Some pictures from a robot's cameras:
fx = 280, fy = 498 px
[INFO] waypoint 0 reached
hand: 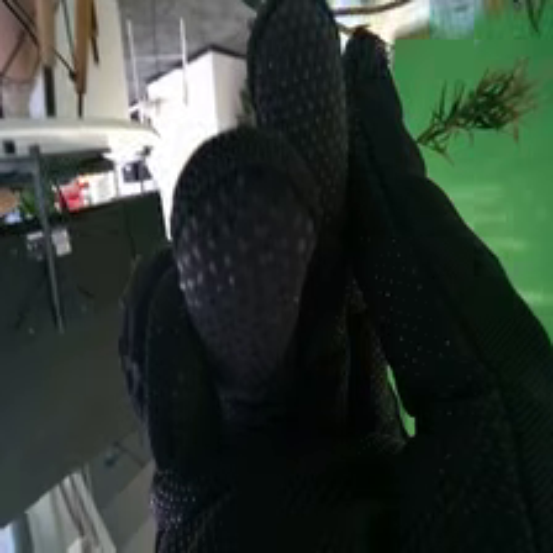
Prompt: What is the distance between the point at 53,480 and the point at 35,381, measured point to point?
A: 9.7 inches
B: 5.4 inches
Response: B: 5.4 inches

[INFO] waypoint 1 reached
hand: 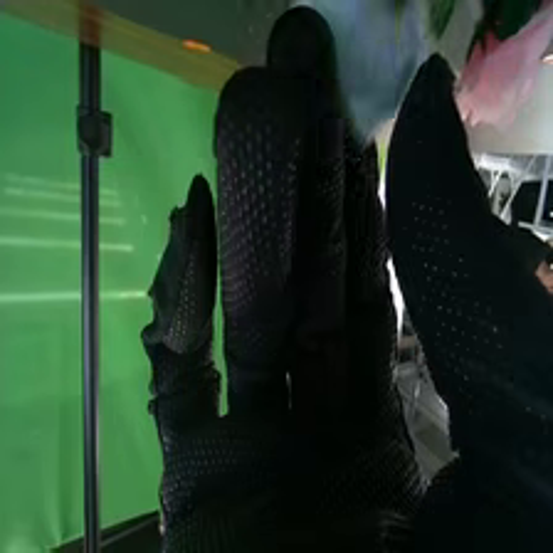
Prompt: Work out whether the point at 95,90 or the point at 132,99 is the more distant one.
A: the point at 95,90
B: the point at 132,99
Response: B: the point at 132,99

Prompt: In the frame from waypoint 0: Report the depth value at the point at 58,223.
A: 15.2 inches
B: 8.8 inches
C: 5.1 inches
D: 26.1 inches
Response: D: 26.1 inches

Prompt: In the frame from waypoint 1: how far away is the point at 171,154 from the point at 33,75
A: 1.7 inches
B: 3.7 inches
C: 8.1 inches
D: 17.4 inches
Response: D: 17.4 inches

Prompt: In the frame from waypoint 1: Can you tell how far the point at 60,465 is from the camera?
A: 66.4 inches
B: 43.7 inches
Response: B: 43.7 inches

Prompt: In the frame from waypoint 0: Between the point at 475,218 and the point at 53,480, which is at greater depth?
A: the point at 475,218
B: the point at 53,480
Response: A: the point at 475,218

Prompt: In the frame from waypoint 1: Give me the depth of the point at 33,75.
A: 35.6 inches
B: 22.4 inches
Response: A: 35.6 inches

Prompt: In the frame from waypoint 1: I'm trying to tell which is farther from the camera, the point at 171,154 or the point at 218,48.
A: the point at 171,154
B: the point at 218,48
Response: A: the point at 171,154

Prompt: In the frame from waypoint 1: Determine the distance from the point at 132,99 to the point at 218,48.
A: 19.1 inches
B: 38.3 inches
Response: B: 38.3 inches

